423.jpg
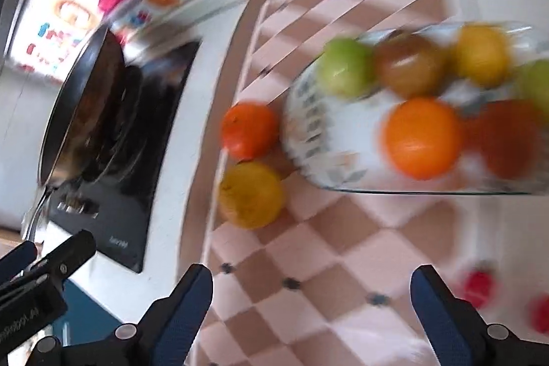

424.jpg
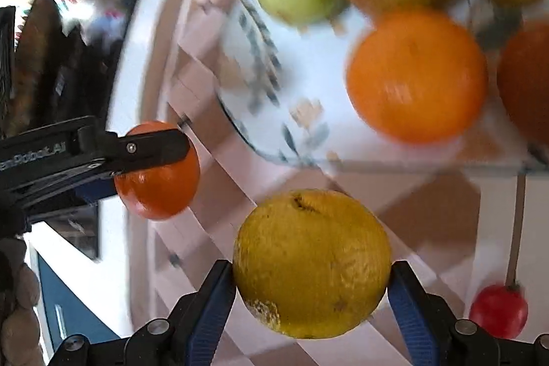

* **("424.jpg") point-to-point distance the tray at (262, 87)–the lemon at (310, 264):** 13.9 centimeters
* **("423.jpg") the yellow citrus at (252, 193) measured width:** 5.9 centimeters
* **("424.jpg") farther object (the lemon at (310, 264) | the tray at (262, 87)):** The tray
